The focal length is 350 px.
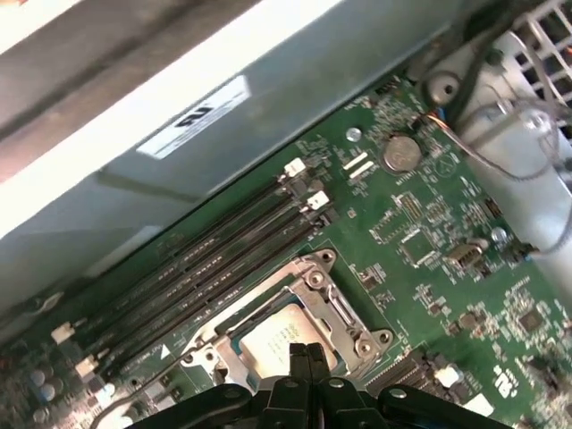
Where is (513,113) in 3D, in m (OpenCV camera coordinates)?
(0.140, -0.065, 0.216)

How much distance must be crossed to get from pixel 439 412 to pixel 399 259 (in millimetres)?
110

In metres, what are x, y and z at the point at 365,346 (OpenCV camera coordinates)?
(0.043, 0.070, 0.192)

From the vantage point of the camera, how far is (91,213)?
0.10m

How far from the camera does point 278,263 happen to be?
19.4 centimetres

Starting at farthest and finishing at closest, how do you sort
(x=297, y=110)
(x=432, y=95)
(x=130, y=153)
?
1. (x=432, y=95)
2. (x=297, y=110)
3. (x=130, y=153)

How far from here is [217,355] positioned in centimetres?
18.7

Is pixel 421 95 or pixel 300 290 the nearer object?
pixel 300 290

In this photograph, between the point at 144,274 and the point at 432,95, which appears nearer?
the point at 144,274

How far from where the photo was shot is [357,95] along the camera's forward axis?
198 mm

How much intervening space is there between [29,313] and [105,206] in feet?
0.34

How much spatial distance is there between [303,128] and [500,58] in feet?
0.43

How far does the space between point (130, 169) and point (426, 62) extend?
0.555 feet

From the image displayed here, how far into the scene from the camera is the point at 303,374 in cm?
12.1

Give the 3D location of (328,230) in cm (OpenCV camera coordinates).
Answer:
(2.3, 0.6, 19.7)

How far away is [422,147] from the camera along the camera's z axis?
20.0 centimetres

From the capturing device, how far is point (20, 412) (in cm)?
19.0

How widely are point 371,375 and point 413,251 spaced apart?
0.241 feet

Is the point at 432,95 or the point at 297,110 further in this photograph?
the point at 432,95

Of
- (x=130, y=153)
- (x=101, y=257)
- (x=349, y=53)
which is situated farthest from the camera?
(x=101, y=257)

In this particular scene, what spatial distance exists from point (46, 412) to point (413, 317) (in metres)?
0.21

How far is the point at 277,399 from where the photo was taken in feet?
0.32

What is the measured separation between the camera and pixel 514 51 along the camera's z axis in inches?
8.00
